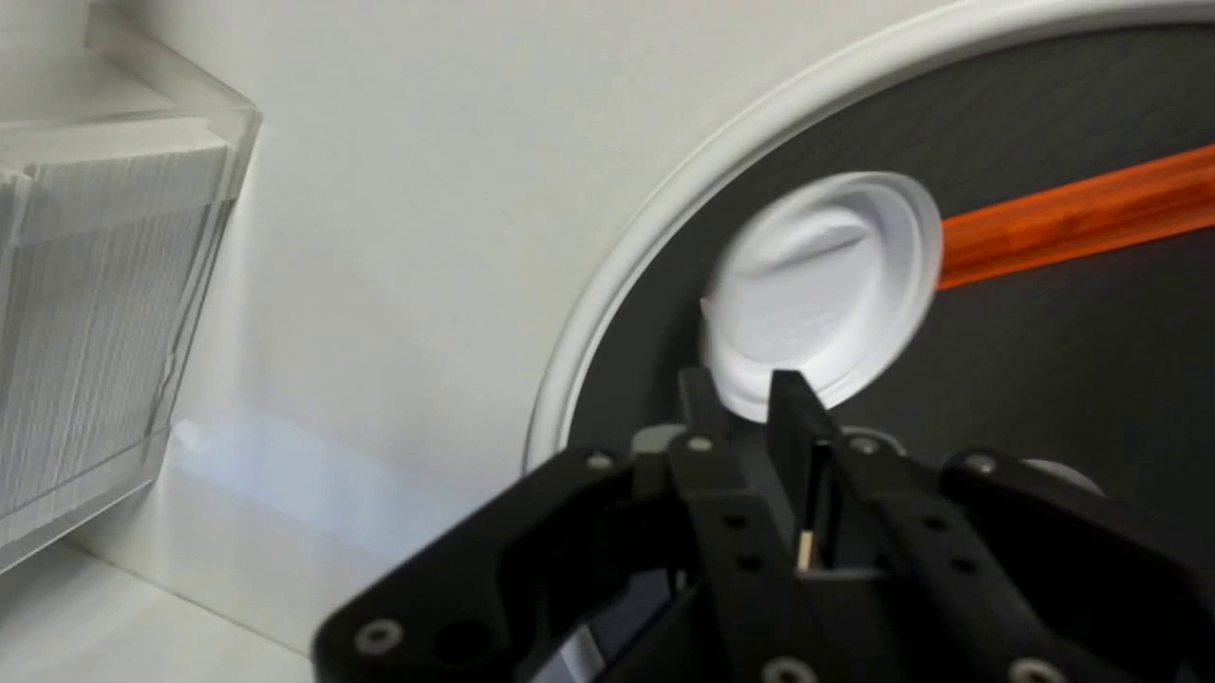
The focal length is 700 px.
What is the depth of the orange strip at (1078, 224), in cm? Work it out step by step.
Physical span ≈ 2.6 cm
Edges: (1068, 185), (1086, 255)
Span in pixels = √((1086 − 1068)² + (255 − 185)²) = 72 px
Distance from the camera = focal length × physical span / span in pixels = 700 × 2.6 / 72 = 25.3 cm
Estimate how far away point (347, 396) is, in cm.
37.4
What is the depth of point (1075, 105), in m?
0.232
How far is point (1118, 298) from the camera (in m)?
0.246
